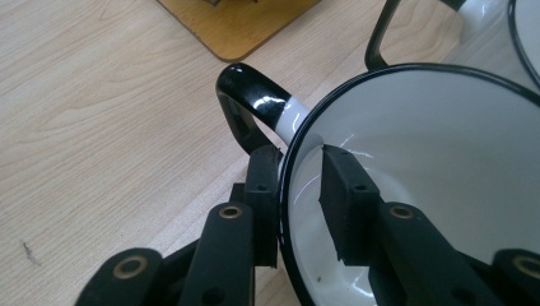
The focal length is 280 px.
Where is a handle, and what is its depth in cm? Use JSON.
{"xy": [252, 97], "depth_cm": 8.7}
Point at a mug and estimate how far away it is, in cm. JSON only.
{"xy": [497, 49], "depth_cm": 9.2}
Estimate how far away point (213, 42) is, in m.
0.20
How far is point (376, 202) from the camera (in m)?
0.07
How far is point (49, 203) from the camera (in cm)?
16.1
